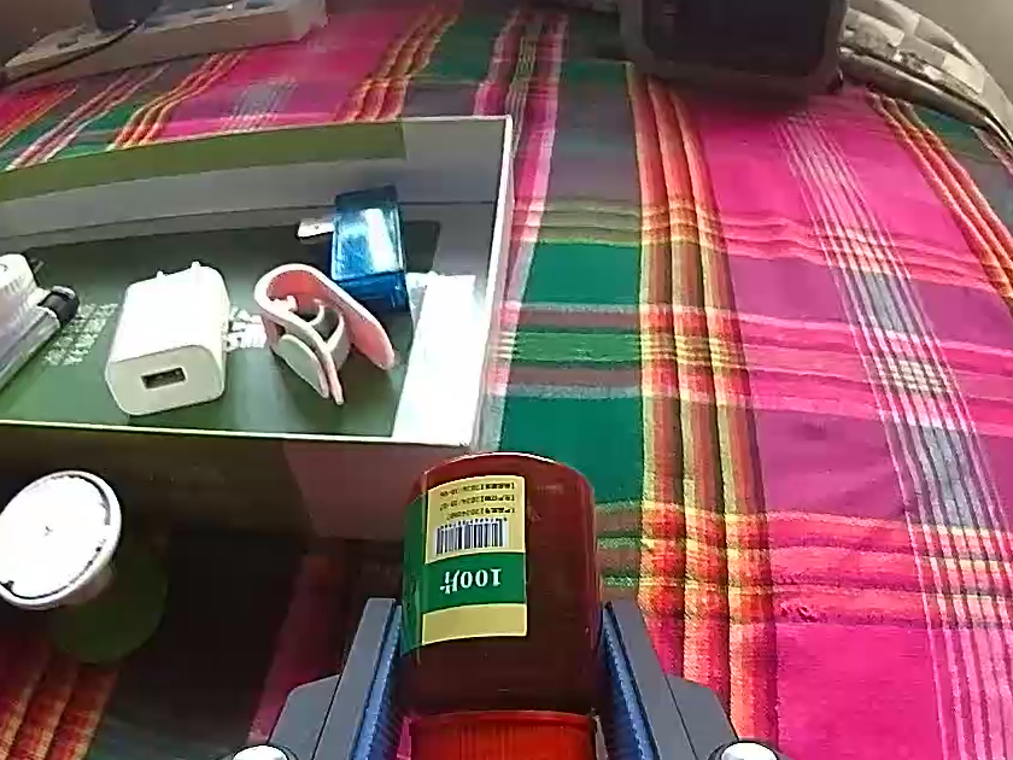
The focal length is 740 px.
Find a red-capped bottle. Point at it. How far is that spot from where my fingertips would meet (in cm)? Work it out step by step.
Where the fingertips would meet: pixel (499, 641), depth ≈ 12.9 cm
Red-capped bottle: pixel (501, 554), depth ≈ 10.3 cm
Forward = object depth - fingertip depth = 10.3 - 12.9 = -2.6 cm
Right of the fingertips ≈ 0.0 cm
Down from the fingertips ≈ -2.0 cm
Straight-line distance = sqrt(forward^2 + right^2 + down^2) = sqrt((-2.6)^2 + 0.0^2 + (-2.0)^2) = 3.3 cm
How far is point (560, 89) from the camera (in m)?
0.349
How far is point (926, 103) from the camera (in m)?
0.357
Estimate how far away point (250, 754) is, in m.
0.079
